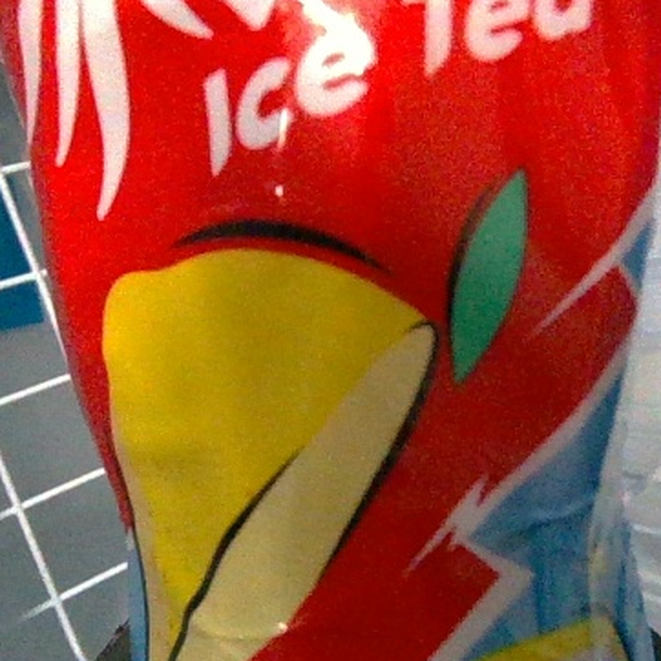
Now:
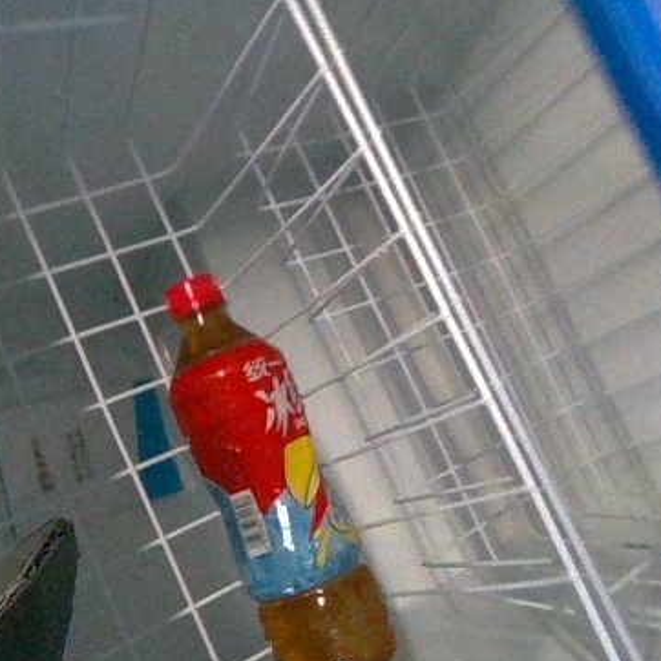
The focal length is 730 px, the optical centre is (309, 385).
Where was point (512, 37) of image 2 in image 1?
out of view
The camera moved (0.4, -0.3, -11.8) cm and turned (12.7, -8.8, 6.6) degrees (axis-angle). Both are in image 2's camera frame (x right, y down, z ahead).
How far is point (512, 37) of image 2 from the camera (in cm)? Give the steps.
In image 1: out of view, so can't triangulate
Depth ≈ 53.2 cm
